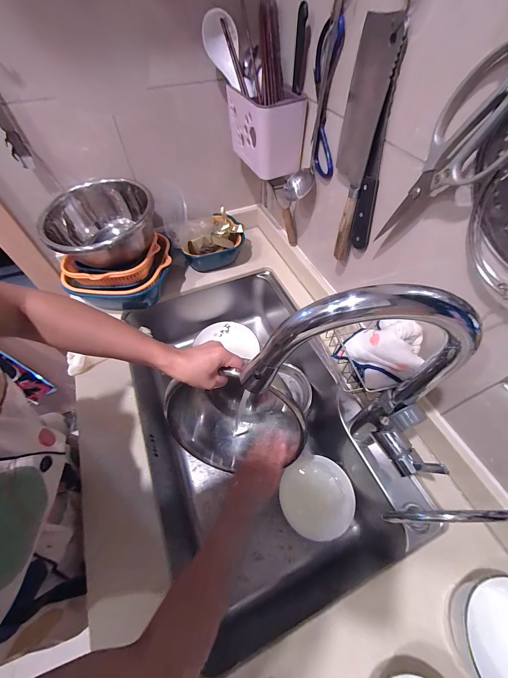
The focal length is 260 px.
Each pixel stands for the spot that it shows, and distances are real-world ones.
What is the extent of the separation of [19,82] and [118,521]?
2.514 ft

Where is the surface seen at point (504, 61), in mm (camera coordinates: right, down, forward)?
(226, -250, 237)

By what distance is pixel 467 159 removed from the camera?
279mm

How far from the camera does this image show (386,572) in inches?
15.04

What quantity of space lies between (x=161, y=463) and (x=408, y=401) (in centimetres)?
56.4

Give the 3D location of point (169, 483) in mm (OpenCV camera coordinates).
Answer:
(-196, 336, 609)

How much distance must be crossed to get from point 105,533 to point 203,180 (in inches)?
32.24

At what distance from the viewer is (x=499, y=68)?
0.242 m

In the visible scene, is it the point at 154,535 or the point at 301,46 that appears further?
the point at 301,46

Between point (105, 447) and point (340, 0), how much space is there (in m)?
0.774

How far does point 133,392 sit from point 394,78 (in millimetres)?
636

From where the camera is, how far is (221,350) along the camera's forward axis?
0.386 m

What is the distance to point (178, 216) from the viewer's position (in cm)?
73.0

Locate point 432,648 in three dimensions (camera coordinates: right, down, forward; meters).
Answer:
(0.228, 0.395, 0.336)

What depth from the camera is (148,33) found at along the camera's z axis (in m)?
0.495

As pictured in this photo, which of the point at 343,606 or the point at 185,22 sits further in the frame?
the point at 185,22

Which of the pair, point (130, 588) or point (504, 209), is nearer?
point (504, 209)

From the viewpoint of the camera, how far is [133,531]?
402 mm

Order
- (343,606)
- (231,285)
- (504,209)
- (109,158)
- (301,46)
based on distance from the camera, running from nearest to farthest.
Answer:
(504,209)
(343,606)
(301,46)
(109,158)
(231,285)

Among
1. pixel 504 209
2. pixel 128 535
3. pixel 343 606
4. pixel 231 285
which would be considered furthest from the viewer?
pixel 231 285

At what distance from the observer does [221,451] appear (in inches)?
21.48

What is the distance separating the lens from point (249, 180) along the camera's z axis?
75.3cm

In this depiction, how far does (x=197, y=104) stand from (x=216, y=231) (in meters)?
0.262
